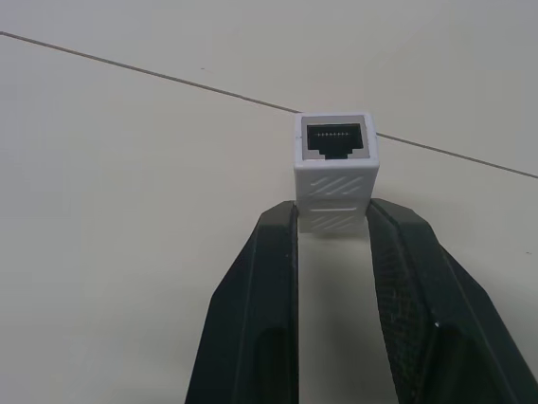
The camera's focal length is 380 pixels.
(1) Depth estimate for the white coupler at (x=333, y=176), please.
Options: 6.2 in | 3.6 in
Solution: 3.6 in
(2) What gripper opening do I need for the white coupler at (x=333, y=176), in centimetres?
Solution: 2.0 cm.
